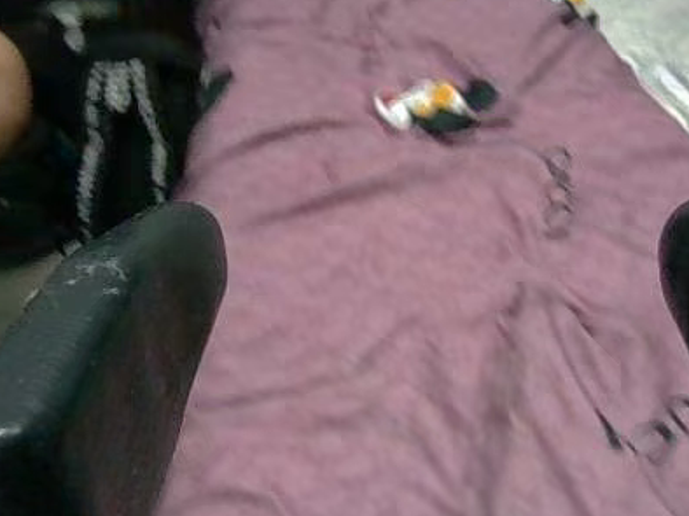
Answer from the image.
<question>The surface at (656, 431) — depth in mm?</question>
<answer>377</answer>
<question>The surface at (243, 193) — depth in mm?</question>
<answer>659</answer>
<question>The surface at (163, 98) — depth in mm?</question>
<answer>1059</answer>
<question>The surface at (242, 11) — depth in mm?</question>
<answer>943</answer>
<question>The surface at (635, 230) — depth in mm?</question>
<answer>543</answer>
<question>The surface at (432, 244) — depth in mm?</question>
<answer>562</answer>
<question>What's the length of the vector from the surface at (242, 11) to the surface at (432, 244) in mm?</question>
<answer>537</answer>
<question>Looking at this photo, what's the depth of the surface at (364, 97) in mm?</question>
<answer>742</answer>
